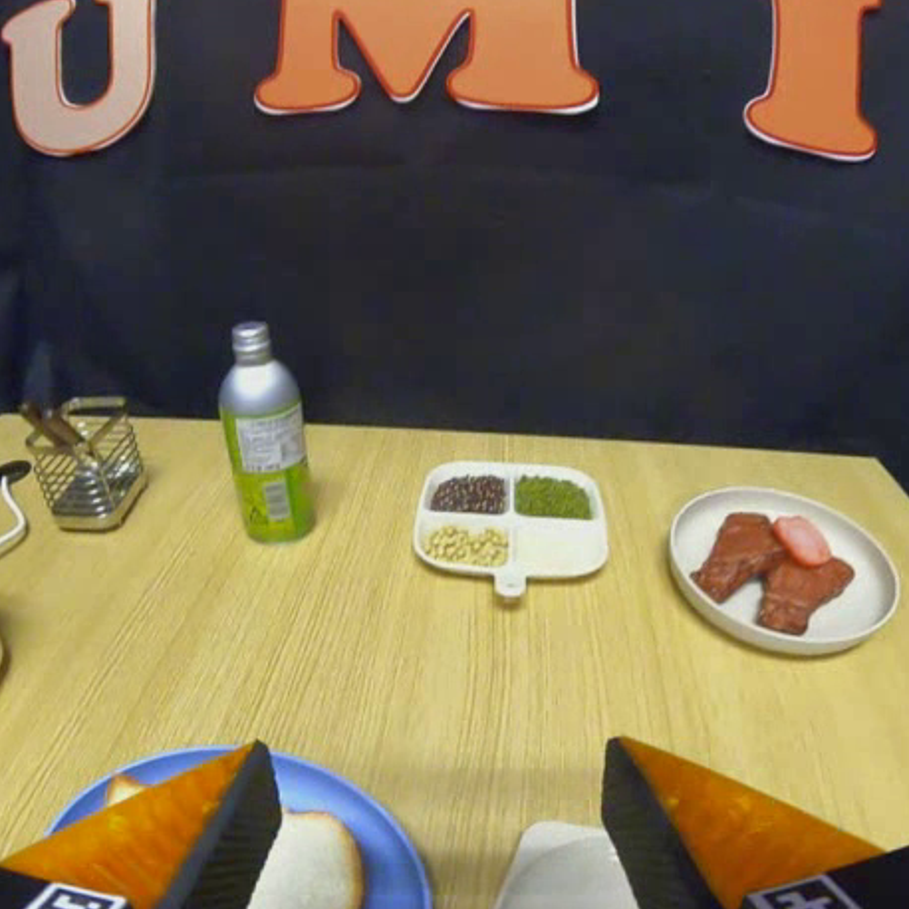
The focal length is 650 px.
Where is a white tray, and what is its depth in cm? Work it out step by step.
Position in the image: (552, 548)
Endpoints: (414, 527), (606, 536)
Apparent size = √((606 - 414)² + (536 - 527)²) = 192 px
Physical size ≈ 16.3 cm
Distance = focal length · physical size / apparent size = 650 · 16.3 / 192 = 55.2 cm
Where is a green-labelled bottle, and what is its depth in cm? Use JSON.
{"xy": [260, 393], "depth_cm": 46.9}
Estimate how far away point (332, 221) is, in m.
0.67
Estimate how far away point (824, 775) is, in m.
0.32
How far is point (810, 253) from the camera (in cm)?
58.7
